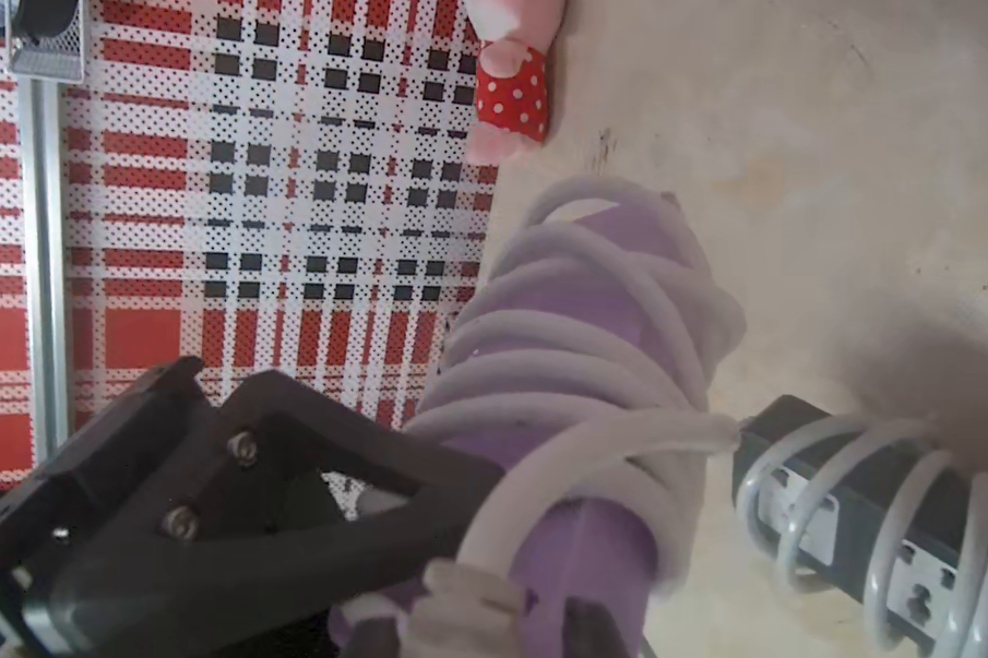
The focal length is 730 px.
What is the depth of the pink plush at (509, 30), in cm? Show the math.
Real size ≈ 7.0 cm
Endpoints: (474, 30), (557, 30)
Size in the image = 557 − 474 = 83 px
Depth = focal length × real size ÷ size in the image = 730 × 7.0 ÷ 83 = 61.6 cm
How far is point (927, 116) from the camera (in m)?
0.32
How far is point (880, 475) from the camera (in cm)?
26.5
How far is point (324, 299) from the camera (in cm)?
81.9
